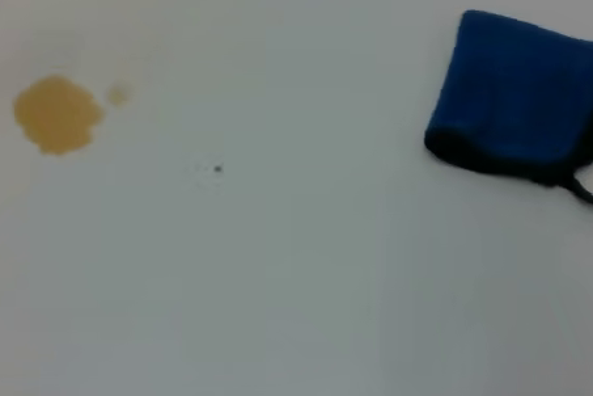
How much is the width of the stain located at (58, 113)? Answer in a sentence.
The real-world width of the stain located at (58, 113) is close to 2 inches.
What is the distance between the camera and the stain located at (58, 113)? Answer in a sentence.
In camera coordinates, the stain located at (58, 113) has a depth of 23 inches.
